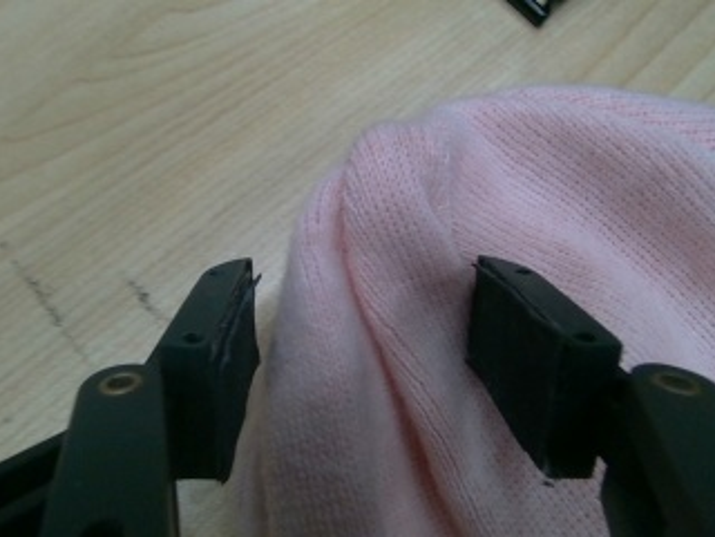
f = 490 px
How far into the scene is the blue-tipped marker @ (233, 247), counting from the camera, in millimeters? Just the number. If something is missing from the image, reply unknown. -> unknown
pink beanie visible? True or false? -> True
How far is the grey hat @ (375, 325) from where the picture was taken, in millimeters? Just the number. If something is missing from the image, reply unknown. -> unknown
